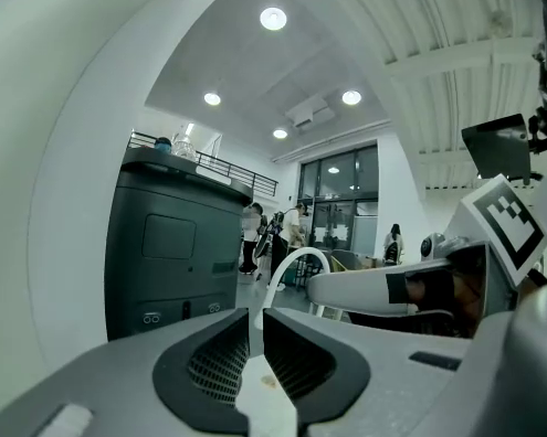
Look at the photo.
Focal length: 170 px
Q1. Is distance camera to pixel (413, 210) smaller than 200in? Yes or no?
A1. yes

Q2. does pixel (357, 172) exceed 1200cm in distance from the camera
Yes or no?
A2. no

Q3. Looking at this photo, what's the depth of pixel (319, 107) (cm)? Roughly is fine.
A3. 441cm

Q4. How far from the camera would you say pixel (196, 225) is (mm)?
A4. 496mm

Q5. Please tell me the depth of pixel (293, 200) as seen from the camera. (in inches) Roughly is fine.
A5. 248in

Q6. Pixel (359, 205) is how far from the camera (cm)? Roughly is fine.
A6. 476cm

